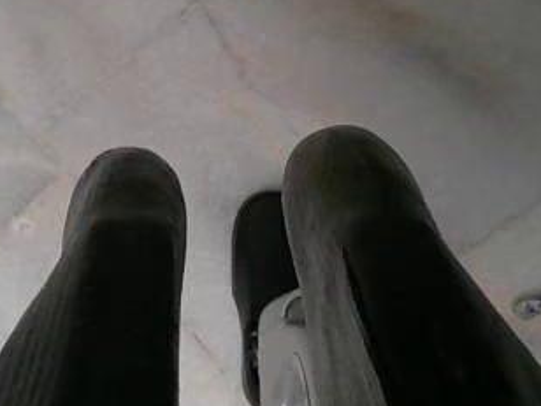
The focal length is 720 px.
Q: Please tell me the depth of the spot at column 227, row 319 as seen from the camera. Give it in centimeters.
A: about 66.2cm
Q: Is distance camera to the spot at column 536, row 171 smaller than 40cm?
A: no
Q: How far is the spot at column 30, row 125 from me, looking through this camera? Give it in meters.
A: about 0.632m
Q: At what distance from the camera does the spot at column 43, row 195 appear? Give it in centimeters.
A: about 63.7cm
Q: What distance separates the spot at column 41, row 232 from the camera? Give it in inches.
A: about 25.2in
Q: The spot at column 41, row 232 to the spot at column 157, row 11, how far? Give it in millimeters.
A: about 226mm
